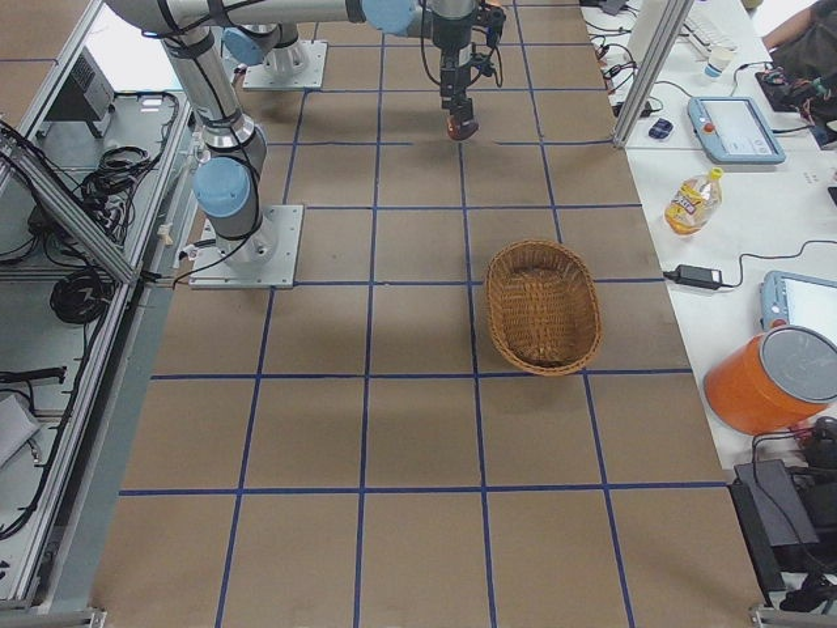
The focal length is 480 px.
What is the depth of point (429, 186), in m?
1.342
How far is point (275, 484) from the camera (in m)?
0.954
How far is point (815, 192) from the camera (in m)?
1.418
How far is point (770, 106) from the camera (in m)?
1.603
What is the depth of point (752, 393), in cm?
96.4
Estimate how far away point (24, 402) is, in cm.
168.2
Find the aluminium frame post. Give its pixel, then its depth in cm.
(670, 29), 110.4 cm
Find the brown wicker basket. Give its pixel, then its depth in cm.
(544, 306), 112.2 cm
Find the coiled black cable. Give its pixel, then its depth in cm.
(83, 297), 199.7 cm
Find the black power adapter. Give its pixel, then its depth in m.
(710, 279), 1.245 m
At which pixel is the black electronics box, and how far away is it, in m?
(772, 510), 0.918 m
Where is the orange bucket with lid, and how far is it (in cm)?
(776, 380), 91.7 cm
